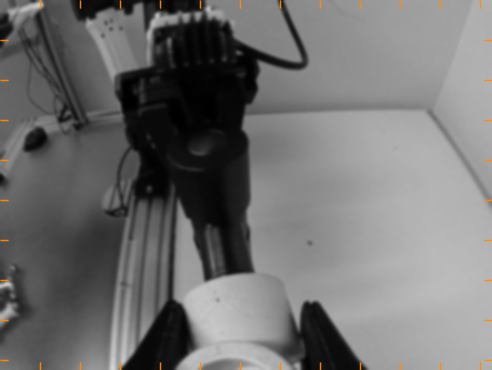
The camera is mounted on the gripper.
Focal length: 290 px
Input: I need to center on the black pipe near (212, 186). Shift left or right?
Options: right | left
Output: left
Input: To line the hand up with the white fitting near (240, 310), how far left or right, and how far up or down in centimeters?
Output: 0.6 cm left, 1.6 cm up
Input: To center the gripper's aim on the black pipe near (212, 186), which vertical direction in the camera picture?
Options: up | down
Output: up
